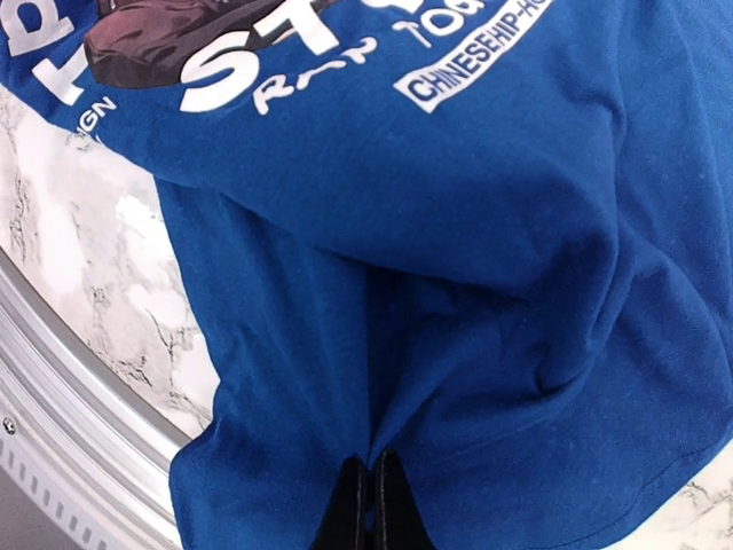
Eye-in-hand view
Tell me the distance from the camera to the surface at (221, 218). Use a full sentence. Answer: Along the camera's viewing axis, the surface at (221, 218) is 0.118 metres out.
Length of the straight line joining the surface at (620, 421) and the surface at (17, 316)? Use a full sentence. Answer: The distance from the surface at (620, 421) to the surface at (17, 316) is 0.266 metres.
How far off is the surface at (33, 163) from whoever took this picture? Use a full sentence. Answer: From the look of it, the surface at (33, 163) is 0.135 metres from the camera.
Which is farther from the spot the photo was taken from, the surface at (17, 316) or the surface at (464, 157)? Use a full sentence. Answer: Comparing the surface at (464, 157) and the surface at (17, 316), the more distant object is the surface at (17, 316).
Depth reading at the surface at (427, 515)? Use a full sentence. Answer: The surface at (427, 515) appears at a camera distance of 0.115 metres.
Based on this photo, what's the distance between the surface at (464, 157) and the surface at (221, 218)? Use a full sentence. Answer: The straight-line distance between the surface at (464, 157) and the surface at (221, 218) is 0.074 metres.
